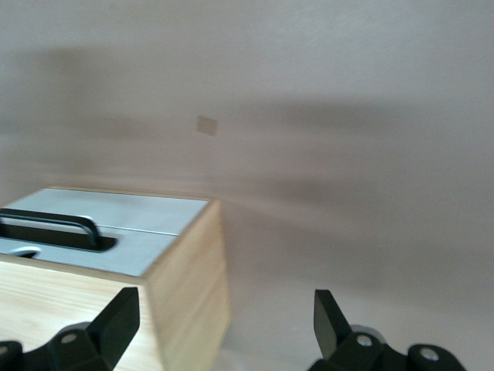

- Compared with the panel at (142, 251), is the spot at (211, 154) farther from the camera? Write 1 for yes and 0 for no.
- 1
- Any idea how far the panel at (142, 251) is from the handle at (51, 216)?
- approx. 127mm
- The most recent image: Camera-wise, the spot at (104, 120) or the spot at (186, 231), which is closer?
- the spot at (186, 231)
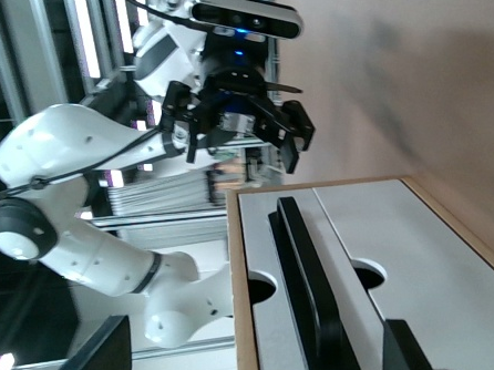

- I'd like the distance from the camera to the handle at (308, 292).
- approx. 253mm
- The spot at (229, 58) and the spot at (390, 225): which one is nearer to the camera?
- the spot at (390, 225)
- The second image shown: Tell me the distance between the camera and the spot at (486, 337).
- approx. 241mm
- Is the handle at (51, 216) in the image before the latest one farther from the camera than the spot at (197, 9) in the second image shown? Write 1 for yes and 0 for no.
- 0
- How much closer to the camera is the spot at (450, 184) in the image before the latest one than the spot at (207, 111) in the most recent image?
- 71mm
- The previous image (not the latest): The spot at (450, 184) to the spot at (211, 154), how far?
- approx. 320mm
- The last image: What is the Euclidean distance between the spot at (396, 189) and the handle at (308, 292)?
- approx. 231mm
